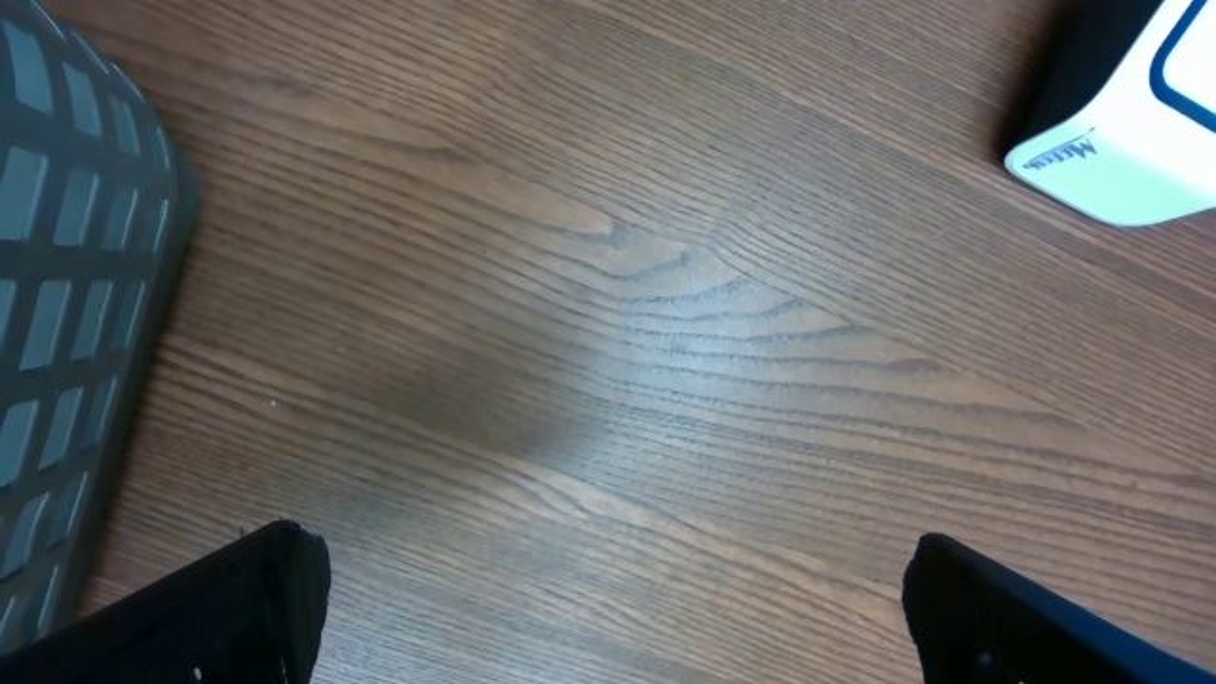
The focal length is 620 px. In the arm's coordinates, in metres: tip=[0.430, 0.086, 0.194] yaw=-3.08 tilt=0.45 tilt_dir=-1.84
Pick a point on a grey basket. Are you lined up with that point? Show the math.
Grey basket: pixel (99, 202)
Spot straight below the gripper: (543, 401)
Gap right in the picture ~ -0.138 m
Gap up in the picture ~ 0.073 m
Picture right, in the arm's axes = (cos(yaw), sin(yaw)) = (cos(-3.08), sin(-3.08)) = (-0.998, -0.062)
Picture up, in the arm's axes = (-sin(yaw), cos(yaw)) = (0.062, -0.998)
Move = gap right * picture right + gap up * picture up = -0.138 * (-0.998, -0.062) + 0.073 * (0.062, -0.998) = (0.142, -0.064) m
New position = tip + move = (0.430, 0.086) + (0.142, -0.064) = (0.572, 0.022) m
Length of the move = sqrt(0.142**2 + (-0.064)**2) = 0.156 m
Lined up (within 0.02 m)? 0.156 >= 0.02, so no
